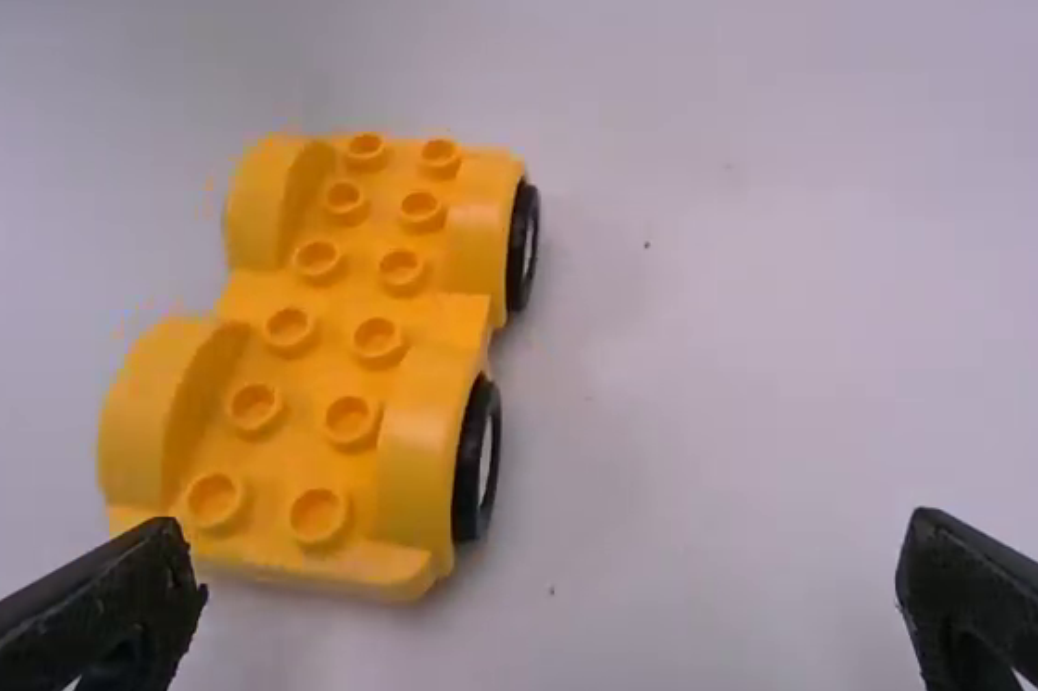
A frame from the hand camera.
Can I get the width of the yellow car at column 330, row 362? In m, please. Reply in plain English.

The yellow car at column 330, row 362 is roughly 0.057 m across.

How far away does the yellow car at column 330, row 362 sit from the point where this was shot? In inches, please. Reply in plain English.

From the viewpoint of this photo, the yellow car at column 330, row 362 is 5.0 in away.

